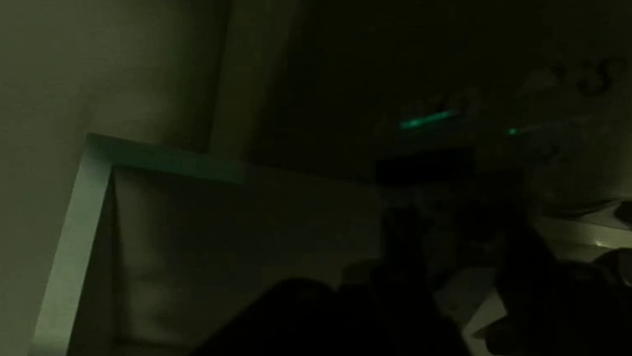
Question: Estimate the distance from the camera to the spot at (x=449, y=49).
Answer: 0.231 m.

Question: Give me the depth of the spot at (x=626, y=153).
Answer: 0.279 m.

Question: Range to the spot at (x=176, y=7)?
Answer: 0.229 m.

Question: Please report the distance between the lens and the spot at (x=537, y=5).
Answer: 0.210 m.

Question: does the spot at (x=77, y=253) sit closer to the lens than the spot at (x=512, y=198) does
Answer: No.

